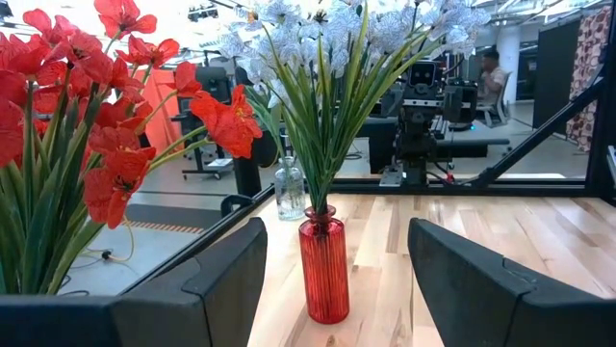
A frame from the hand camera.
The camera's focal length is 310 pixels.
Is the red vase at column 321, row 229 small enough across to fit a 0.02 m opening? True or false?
false
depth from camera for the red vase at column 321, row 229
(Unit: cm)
The camera is 34.4 cm from the red vase at column 321, row 229.
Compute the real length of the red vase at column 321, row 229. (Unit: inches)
About 5.0 in.
